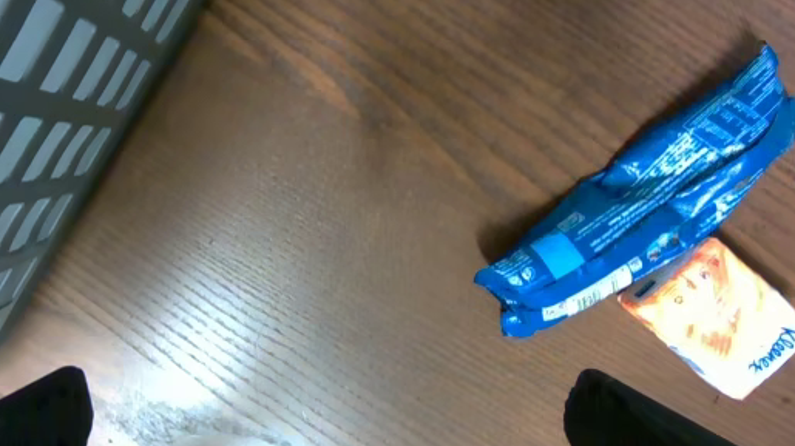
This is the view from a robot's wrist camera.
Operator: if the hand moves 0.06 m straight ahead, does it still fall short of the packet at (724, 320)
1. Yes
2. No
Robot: 1
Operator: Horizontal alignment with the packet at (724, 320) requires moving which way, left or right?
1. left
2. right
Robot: 2
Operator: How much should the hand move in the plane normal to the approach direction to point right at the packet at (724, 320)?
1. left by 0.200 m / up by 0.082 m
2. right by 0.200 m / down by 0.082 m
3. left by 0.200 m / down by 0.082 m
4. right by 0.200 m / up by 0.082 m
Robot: 2
